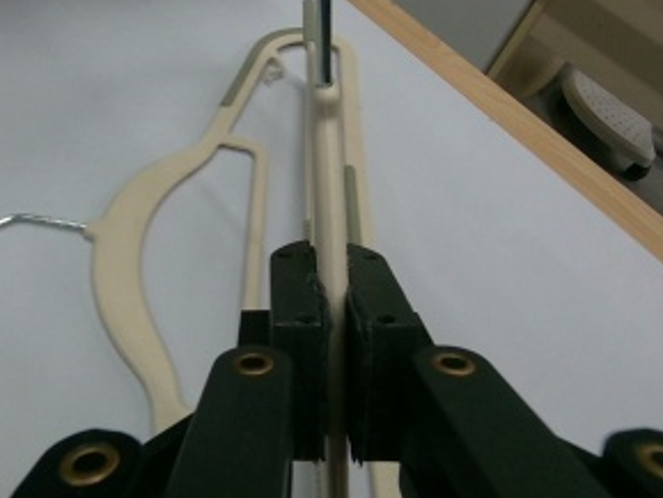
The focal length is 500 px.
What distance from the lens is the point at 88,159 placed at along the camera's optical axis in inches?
8.84

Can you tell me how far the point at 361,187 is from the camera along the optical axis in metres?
0.277

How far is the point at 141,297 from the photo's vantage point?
0.191 meters

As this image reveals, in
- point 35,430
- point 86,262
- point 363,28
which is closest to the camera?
point 35,430

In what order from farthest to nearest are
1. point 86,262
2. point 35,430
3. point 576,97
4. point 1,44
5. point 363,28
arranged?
point 576,97
point 363,28
point 1,44
point 86,262
point 35,430

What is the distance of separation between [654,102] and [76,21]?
1.308 meters

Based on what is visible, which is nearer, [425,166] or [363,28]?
[425,166]

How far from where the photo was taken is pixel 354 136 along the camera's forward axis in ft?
0.993

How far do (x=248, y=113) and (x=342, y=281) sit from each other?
213 millimetres

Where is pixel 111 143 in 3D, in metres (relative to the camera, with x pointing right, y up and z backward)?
(-0.108, 0.052, -0.235)

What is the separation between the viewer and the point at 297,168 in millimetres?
270

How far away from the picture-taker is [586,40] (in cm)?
125.9

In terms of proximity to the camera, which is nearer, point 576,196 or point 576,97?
point 576,196

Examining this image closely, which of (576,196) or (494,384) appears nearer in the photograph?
(494,384)

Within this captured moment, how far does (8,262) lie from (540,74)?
1.826m

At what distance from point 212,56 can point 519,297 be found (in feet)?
0.749

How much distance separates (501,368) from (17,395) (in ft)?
0.649

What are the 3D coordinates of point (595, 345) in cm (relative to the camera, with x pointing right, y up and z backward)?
(13.2, -4.9, -26.5)

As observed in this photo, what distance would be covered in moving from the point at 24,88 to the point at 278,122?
135mm

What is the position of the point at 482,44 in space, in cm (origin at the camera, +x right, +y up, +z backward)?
(40.1, 54.7, -138.4)

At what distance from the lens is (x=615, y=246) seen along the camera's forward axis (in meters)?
0.325

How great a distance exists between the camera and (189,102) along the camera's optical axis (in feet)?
0.898

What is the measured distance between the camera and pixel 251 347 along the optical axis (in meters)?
0.075
